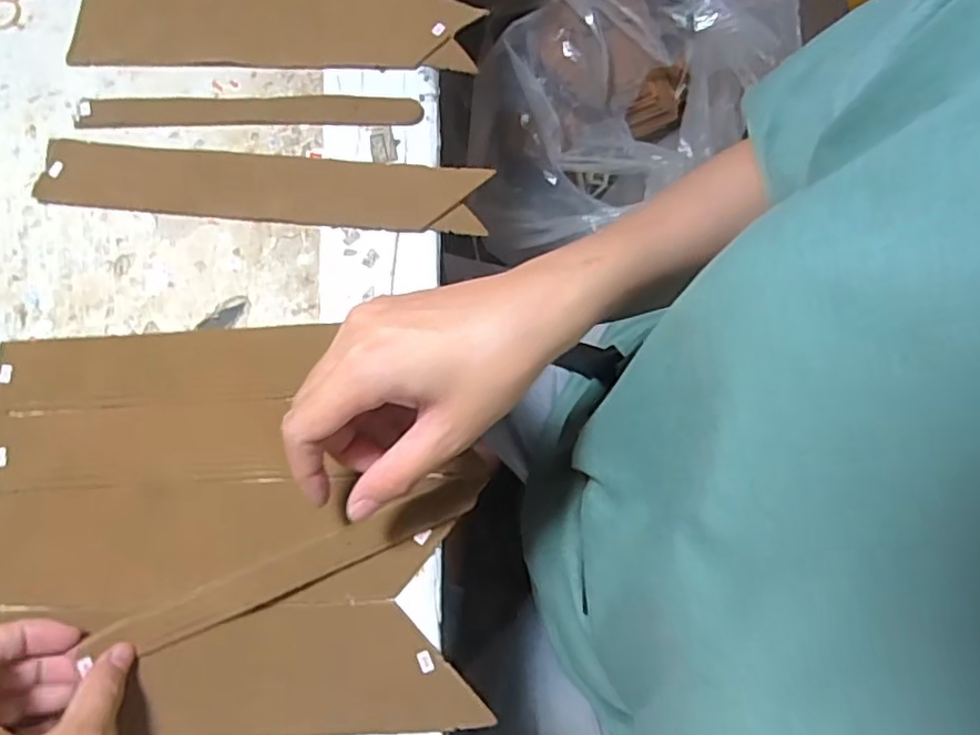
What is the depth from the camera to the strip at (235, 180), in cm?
37.1
